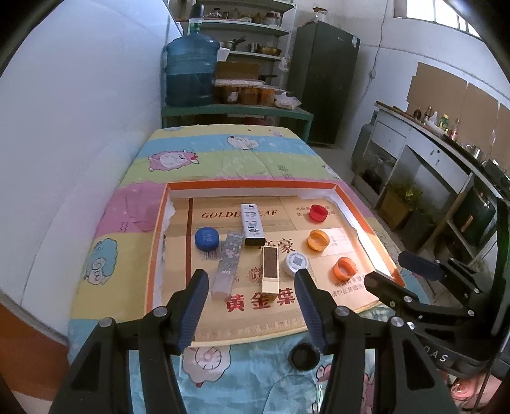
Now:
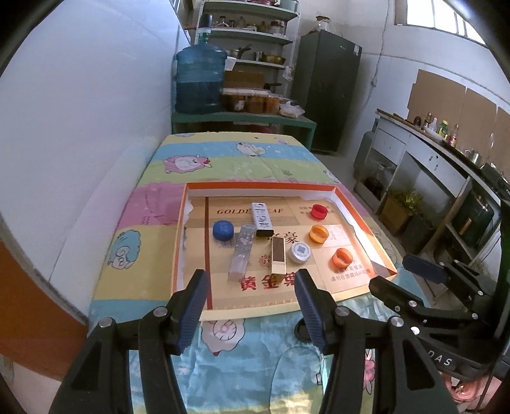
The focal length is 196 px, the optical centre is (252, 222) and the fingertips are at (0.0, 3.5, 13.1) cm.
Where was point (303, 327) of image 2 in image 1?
[299, 352]
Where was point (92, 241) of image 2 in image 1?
[66, 254]
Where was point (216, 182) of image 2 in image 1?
[202, 182]
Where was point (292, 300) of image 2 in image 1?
[286, 322]
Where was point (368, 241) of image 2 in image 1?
[371, 245]
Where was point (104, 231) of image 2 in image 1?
[80, 240]
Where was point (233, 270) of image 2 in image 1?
[216, 290]
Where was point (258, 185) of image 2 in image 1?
[250, 183]
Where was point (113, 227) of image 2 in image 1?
[90, 236]
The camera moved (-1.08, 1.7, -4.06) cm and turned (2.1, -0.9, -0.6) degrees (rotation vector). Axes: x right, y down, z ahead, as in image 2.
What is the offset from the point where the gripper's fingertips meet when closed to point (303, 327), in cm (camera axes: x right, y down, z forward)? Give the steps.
Same point in image 1: (299, 352)
Lens distortion: too large to triangulate
Depth: about 18.9 cm
Right of the camera: about 5.6 cm
Down from the camera: about 11.7 cm
From the fingertips = (right, down, depth) - fingertips = (5.6, 11.7, 18.9) - (0.0, 3.5, 13.1) = (5.6, 8.2, 5.8) cm
Between the fingers? no
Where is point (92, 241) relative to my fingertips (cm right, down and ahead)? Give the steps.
Same point in image 1: (66, 254)
Lens distortion: too large to triangulate
Depth: about 19.7 cm
Right of the camera: about -21.6 cm
Down from the camera: about 2.6 cm
From the fingertips = (right, down, depth) - fingertips = (-21.6, 2.6, 19.7) - (0.0, 3.5, 13.1) = (-21.6, -0.9, 6.6) cm
Between the fingers? no
